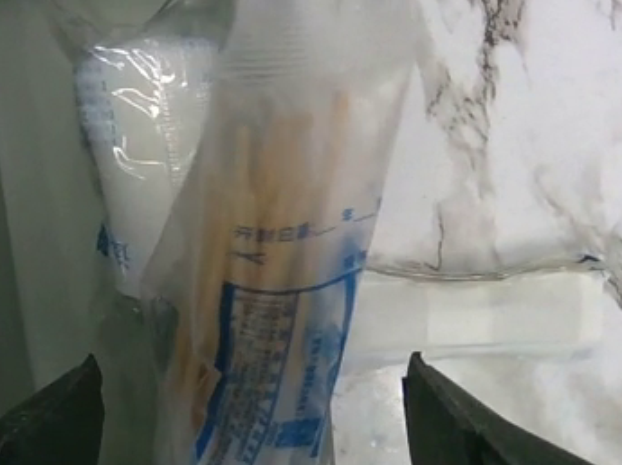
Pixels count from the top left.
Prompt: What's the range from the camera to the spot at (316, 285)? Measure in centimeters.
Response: 11.8 cm

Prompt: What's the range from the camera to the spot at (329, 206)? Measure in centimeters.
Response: 11.5 cm

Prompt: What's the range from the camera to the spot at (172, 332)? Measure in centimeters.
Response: 14.2 cm

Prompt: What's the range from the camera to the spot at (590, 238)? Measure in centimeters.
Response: 20.3 cm

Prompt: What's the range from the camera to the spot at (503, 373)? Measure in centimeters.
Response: 20.2 cm

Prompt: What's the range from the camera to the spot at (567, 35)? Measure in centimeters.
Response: 19.5 cm

